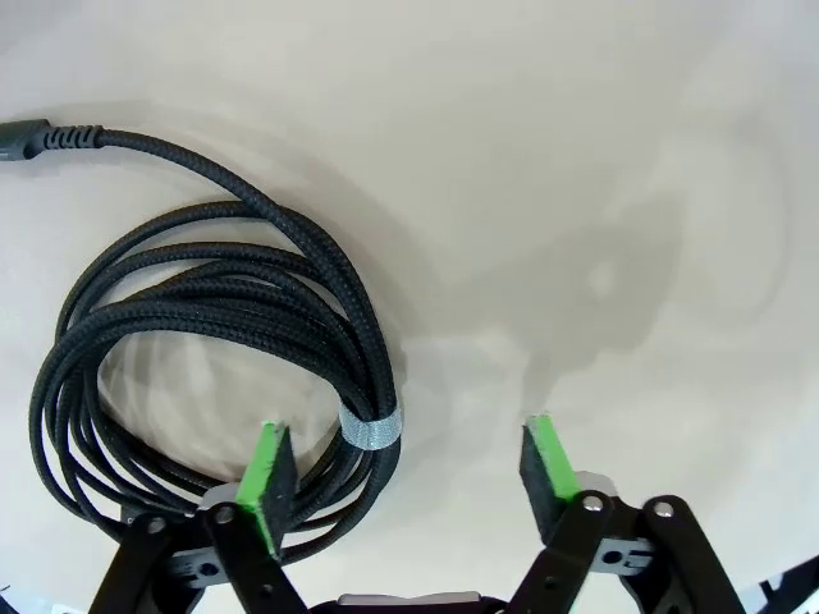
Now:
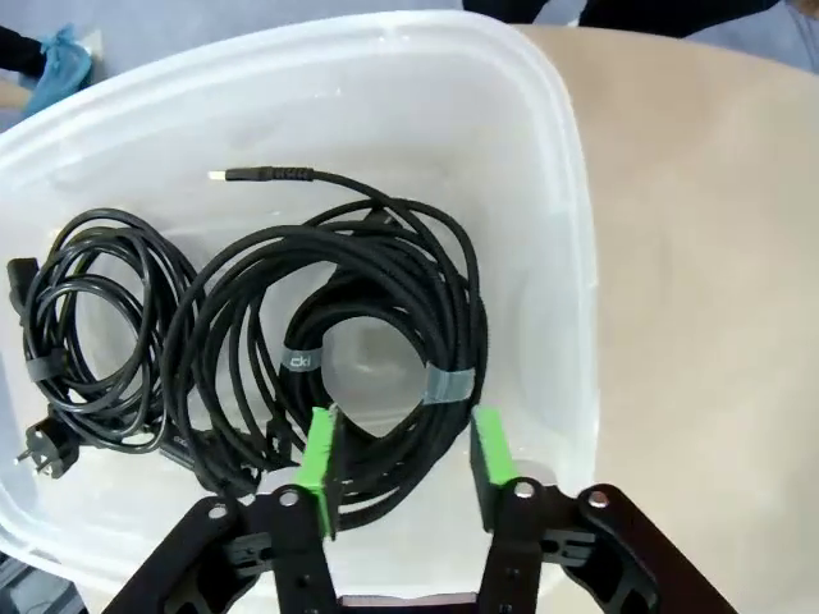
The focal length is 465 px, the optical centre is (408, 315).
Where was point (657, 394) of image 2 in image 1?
[64, 49]
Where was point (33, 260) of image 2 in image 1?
out of view
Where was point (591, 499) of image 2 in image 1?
on the gripper
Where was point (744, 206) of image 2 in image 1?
out of view
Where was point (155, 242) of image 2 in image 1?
out of view
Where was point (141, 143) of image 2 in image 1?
out of view
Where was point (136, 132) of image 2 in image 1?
out of view
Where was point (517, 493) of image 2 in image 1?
on the gripper
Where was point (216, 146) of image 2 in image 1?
out of view
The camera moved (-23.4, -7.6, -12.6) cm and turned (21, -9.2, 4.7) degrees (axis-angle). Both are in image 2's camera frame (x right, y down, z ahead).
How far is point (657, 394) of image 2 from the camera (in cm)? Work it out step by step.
Same point in image 1: (64, 49)
Lens distortion: too large to triangulate
Depth ≈ 24.9 cm
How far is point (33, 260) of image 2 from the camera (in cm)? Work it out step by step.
Same point in image 1: out of view, so can't triangulate
Depth ≈ 22.4 cm
